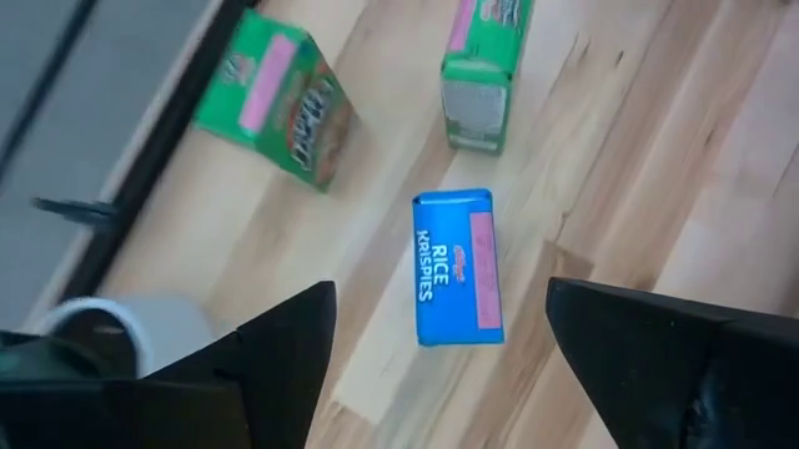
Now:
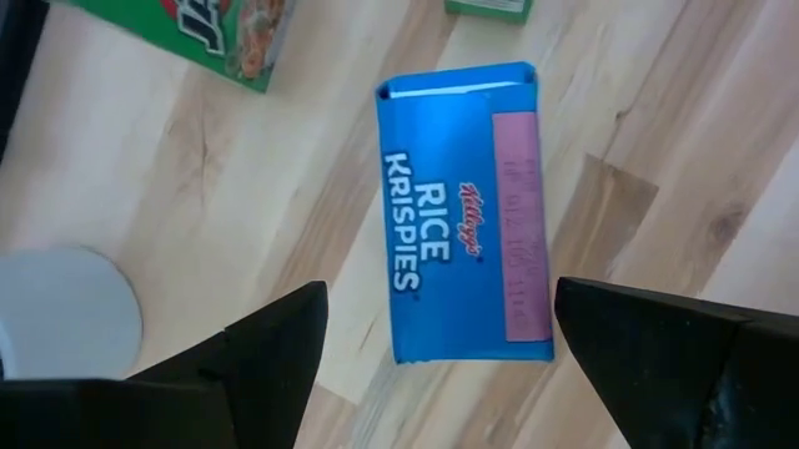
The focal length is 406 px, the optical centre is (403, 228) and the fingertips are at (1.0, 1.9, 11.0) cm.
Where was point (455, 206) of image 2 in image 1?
[451, 256]
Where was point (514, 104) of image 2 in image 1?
[480, 208]
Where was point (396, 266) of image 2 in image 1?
[420, 288]
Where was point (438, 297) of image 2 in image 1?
[442, 304]
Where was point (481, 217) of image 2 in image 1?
[464, 262]
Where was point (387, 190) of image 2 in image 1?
[417, 248]
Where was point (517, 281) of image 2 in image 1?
[483, 295]
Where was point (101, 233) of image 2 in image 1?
[196, 283]
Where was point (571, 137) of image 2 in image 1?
[532, 227]
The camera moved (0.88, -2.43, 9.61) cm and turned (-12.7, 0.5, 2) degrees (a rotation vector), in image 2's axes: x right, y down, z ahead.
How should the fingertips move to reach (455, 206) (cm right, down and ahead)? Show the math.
Same point in image 1: (451, 256)
Lens distortion: small
With the camera's turn undone = (451, 256) rotated by (12.7, -0.5, -2) degrees = (447, 164)
Shift in y = 164 - 206 = -42 px
Pixels from centre = 164 - 228 = -64 px
Depth = (focal length * move down - pixels from centre * move ahead) / shift = (406 * (-2.43) - (-64) * 9.61) / (-42) = (-986.58 - (-615.04)) / (-42) = -371.54 / (-42) = 8.8 cm
Right of the camera = (x - centre x) * depth / focal length = (455 - 403) * 8.8 / 406 = 1.1 cm
Down from the camera = (y - centre y) * depth / focal length = (206 - 228) * 8.8 / 406 = -0.5 cm
From the fingertips = (right, down, depth) - fingertips = (1.1, -0.5, 8.8) - (1.0, 1.9, 11.0) = (0.1, -2.4, -2.2) cm
If I closed now, would that point be between the fingertips? no
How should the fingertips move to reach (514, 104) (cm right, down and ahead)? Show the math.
Same point in image 1: (480, 208)
Lens distortion: small
With the camera's turn undone = (480, 208) rotated by (12.7, -0.5, -2) degrees = (477, 113)
Shift in x = 477 - 514 = -37 px
Pixels from centre = 477 - 403 = 74 px
Depth = (focal length * move right - pixels from centre * move ahead) / shift = (406 * 0.88 - 74 * 9.61) / (-37) = (357.28 - 711.14) / (-37) = -353.86 / (-37) = 9.6 cm
Right of the camera = (x - centre x) * depth / focal length = (514 - 403) * 9.6 / 406 = 2.6 cm
Down from the camera = (y - centre y) * depth / focal length = (104 - 228) * 9.6 / 406 = -2.9 cm
From the fingertips = (right, down, depth) - fingertips = (2.6, -2.9, 9.6) - (1.0, 1.9, 11.0) = (1.6, -4.8, -1.4) cm
If I closed now, would that point be between the fingertips? no
